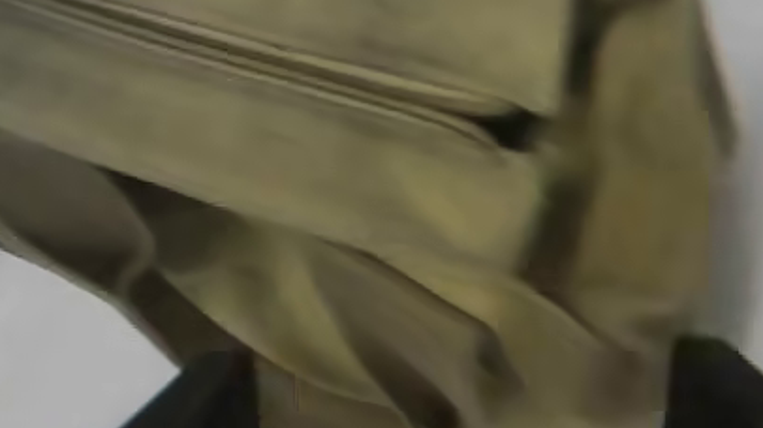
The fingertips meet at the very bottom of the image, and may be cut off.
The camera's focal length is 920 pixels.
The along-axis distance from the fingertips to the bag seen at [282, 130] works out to 13.5 centimetres.
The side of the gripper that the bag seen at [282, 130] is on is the left.
